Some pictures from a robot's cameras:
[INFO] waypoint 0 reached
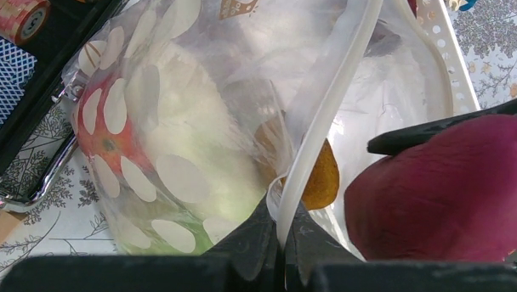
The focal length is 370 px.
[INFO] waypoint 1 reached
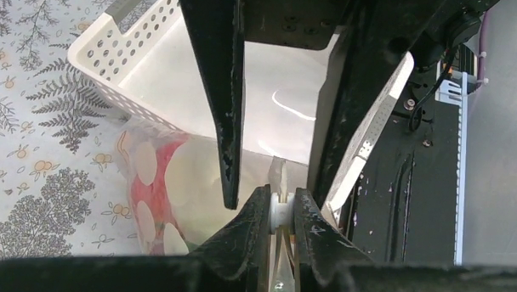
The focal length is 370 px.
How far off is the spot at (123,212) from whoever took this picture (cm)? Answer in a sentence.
That's 38.8 cm.

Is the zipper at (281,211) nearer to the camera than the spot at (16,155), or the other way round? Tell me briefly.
Should be the zipper at (281,211).

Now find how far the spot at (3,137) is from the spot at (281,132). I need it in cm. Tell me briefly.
About 29.9 cm, straight-line.

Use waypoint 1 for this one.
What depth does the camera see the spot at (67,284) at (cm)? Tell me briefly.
Looks like 3.3 cm.

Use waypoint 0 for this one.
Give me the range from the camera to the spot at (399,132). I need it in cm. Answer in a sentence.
I'd estimate 12.8 cm.

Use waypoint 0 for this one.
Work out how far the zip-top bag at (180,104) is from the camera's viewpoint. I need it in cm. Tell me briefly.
Roughly 16.0 cm.

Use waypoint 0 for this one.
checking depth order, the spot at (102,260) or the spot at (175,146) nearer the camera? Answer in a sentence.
It looks like the spot at (102,260) is nearer.

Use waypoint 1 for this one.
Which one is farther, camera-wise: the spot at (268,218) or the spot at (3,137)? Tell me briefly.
The spot at (3,137), I'd say.

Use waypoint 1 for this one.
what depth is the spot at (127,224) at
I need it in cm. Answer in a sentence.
The spot at (127,224) sits about 38.4 cm away.

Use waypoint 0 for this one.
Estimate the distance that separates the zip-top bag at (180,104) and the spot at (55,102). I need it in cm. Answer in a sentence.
I'd say 16.4 cm.

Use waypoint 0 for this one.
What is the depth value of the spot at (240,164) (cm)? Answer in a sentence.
It's 15.2 cm away.

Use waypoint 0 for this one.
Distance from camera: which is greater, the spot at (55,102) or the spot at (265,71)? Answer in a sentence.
The spot at (55,102) is farther.

